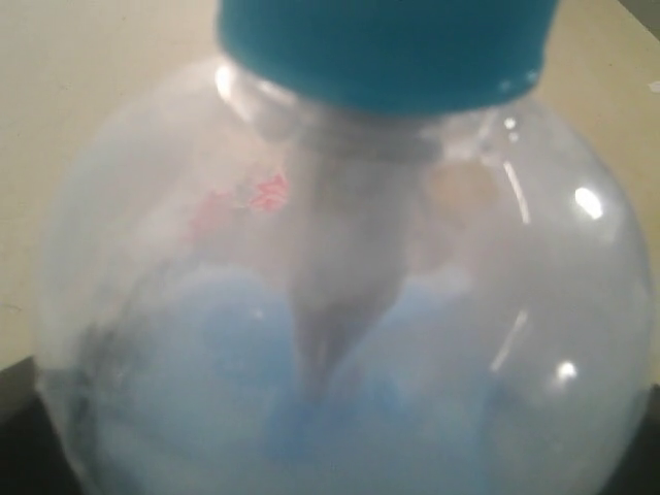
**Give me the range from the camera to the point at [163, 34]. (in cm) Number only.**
47.4

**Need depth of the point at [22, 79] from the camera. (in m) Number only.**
0.422

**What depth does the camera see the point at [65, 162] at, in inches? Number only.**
13.7

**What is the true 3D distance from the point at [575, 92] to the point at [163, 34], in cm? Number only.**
36.7

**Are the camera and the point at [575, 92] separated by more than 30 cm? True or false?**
true

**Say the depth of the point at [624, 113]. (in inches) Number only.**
15.9

